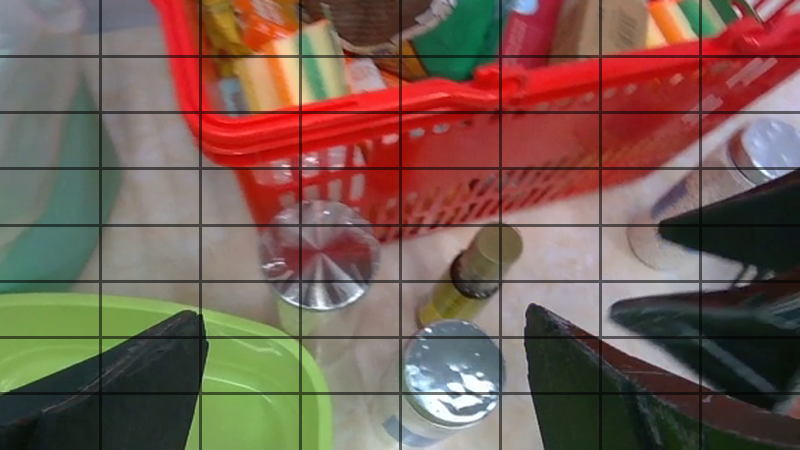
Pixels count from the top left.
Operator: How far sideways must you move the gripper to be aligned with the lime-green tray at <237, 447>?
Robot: 9.1cm left
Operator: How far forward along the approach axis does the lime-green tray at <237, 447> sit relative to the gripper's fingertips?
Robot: Roughly 6.6cm
